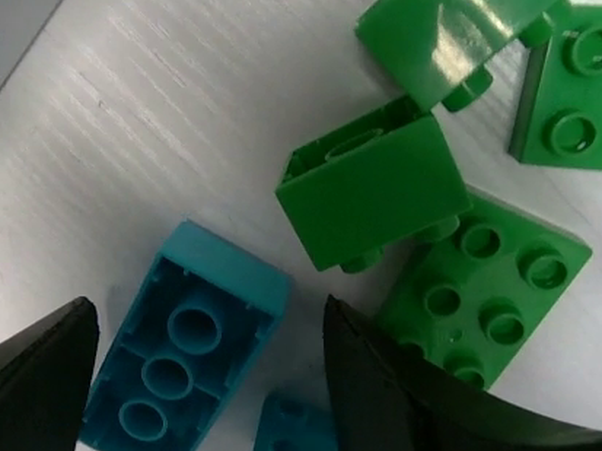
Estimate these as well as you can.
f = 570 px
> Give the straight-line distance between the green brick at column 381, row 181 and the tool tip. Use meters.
approximately 0.063m
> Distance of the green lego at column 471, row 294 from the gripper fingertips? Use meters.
approximately 0.064m
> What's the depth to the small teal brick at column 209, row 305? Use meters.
approximately 0.131m
